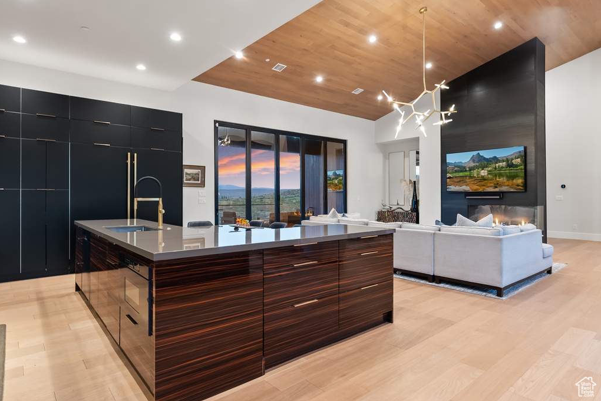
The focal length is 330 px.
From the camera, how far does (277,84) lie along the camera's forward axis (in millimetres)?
6544

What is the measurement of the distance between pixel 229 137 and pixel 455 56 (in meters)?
4.86

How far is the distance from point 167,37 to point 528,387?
4.33 m

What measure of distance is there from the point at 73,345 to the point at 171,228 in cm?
110

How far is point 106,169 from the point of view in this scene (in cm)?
466

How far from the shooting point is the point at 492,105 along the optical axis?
7.05 meters

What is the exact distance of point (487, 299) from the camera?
11.5ft

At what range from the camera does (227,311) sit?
180 cm

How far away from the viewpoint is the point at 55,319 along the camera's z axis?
2.91m

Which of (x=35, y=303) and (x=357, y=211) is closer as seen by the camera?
(x=35, y=303)

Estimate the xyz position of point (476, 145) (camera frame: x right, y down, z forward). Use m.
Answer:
(3.94, -1.22, 7.31)

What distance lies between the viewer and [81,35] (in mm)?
3554

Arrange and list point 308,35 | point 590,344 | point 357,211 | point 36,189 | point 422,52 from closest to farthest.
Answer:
point 590,344
point 36,189
point 308,35
point 422,52
point 357,211

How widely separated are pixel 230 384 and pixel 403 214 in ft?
26.6

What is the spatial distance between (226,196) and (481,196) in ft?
18.3

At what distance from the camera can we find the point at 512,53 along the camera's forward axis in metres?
6.75

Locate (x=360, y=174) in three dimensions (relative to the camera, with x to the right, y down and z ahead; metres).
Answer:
(1.67, -0.71, 9.06)

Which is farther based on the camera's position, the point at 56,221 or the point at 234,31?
the point at 56,221

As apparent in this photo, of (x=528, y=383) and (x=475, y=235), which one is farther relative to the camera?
(x=475, y=235)

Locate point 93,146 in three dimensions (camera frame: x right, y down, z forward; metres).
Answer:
(-2.89, -0.75, 4.56)

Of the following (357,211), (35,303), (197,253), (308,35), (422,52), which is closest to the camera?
(197,253)

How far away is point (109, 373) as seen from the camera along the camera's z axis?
2.03 m

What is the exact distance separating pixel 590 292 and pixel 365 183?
586 cm
